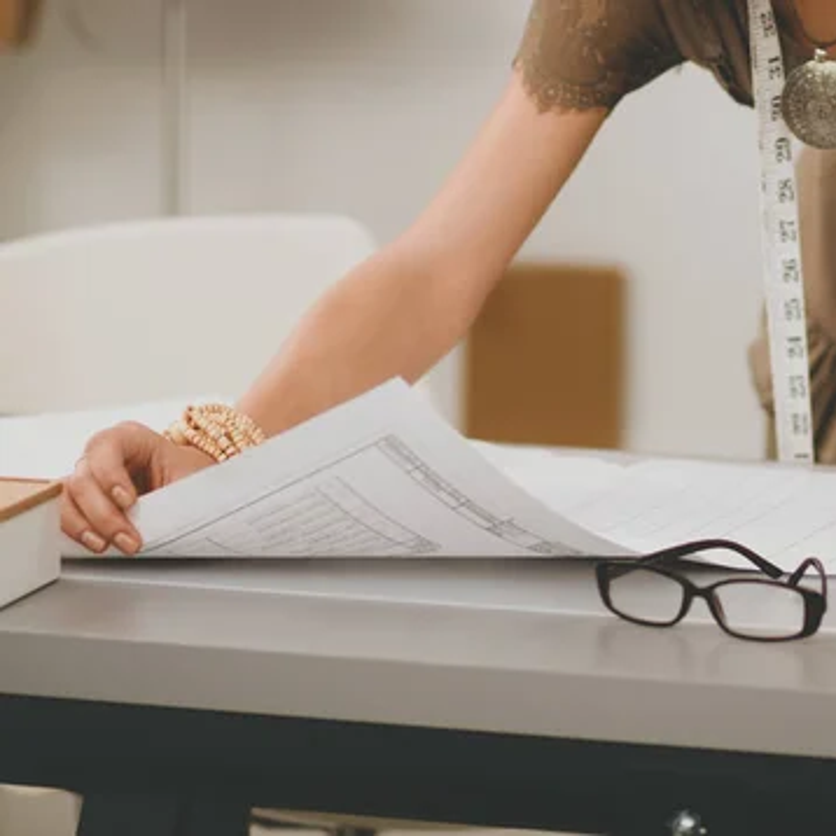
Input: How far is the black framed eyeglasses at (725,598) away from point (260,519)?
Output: From the black framed eyeglasses at (725,598) to point (260,519) it is 30 cm.
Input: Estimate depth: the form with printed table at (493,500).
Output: The picture puts the form with printed table at (493,500) at a depth of 182 cm.
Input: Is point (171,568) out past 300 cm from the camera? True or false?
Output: False
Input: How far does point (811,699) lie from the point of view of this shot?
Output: The z-distance from the camera to point (811,699) is 161 cm.
